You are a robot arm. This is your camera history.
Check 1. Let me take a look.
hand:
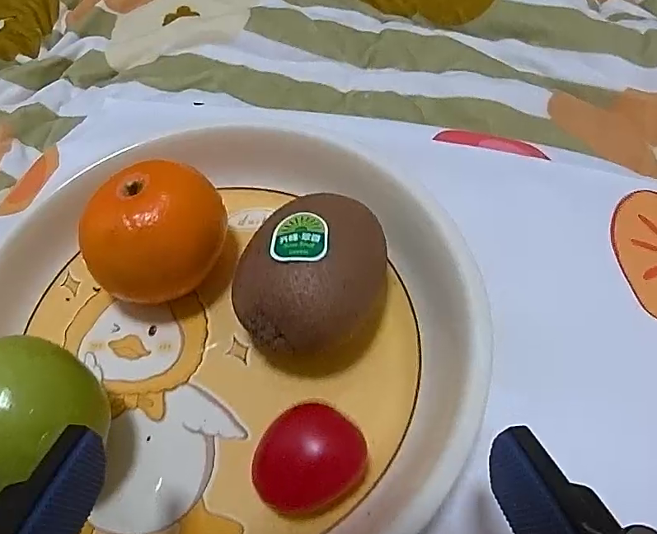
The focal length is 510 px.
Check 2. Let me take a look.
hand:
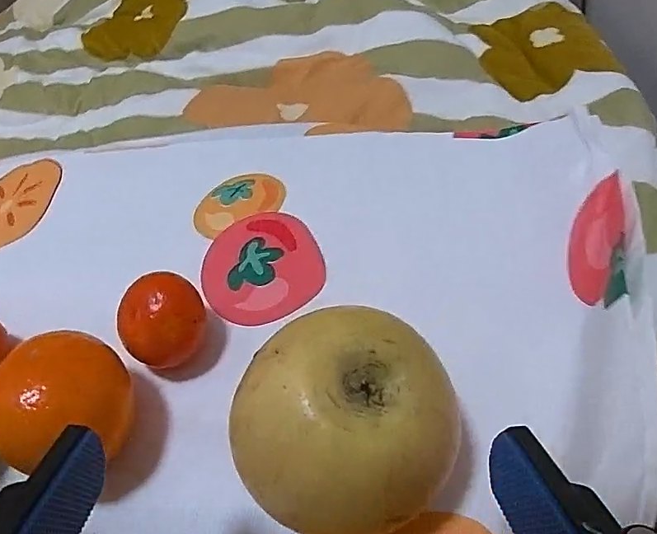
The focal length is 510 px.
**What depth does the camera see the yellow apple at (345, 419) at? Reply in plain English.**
The yellow apple at (345, 419) lies at roughly 0.123 m from the camera.

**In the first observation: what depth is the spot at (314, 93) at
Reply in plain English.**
The distance between the lens and the spot at (314, 93) is 0.595 m.

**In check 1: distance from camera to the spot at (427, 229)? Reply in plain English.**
The spot at (427, 229) has a depth from the camera of 0.175 m.

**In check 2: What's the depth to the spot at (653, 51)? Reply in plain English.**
The distance between the lens and the spot at (653, 51) is 0.768 m.

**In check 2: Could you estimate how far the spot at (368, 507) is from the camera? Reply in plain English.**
The distance between the lens and the spot at (368, 507) is 0.122 m.

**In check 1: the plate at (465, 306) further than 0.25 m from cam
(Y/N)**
N

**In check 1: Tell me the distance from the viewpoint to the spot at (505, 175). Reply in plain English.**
As far as I can tell, the spot at (505, 175) is 0.232 m from the camera.

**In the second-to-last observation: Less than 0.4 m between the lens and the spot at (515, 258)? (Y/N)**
Y

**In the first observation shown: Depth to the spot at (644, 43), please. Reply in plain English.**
The range from the camera to the spot at (644, 43) is 0.556 m.

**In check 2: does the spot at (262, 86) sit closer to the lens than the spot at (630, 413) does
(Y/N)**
N

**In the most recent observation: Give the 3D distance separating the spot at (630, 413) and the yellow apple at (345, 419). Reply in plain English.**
Taking depth into account, the spot at (630, 413) and the yellow apple at (345, 419) are 0.085 m apart.

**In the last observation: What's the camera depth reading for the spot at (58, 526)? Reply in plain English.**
The range from the camera to the spot at (58, 526) is 0.078 m.

